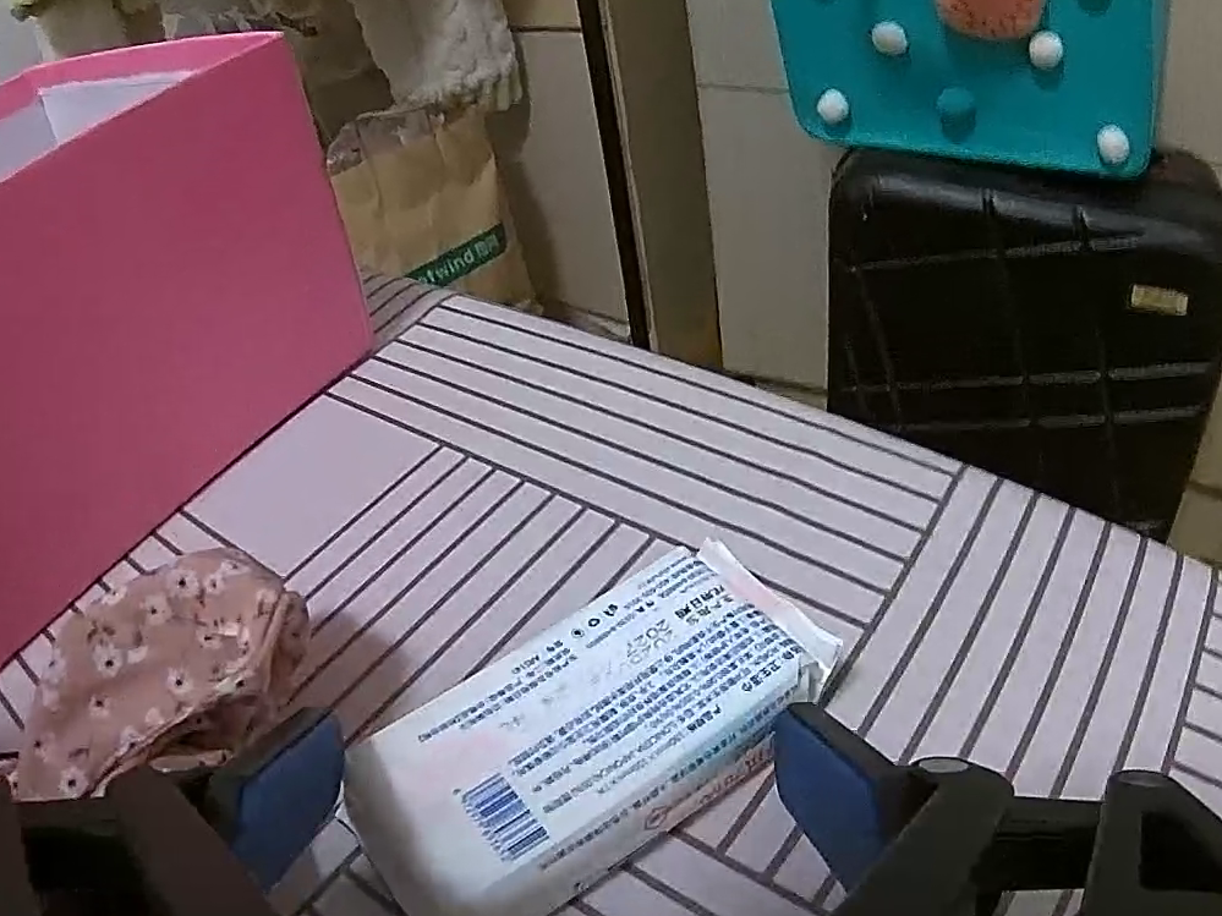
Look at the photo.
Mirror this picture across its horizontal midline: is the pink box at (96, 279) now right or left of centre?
left
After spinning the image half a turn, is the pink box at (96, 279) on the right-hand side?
yes
